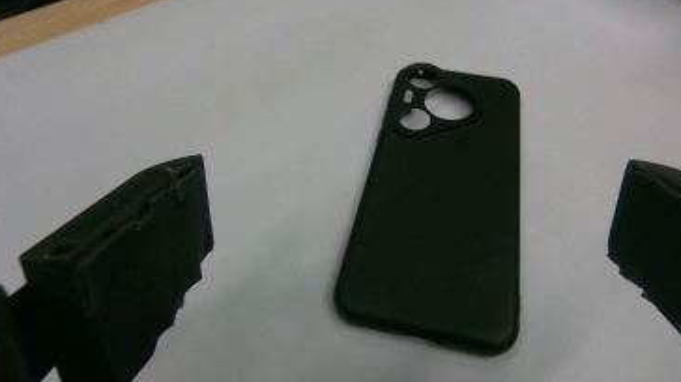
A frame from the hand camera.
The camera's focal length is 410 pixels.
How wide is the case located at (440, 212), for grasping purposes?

roughly 75 millimetres

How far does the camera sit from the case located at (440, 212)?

It's roughly 195 millimetres from the lens.

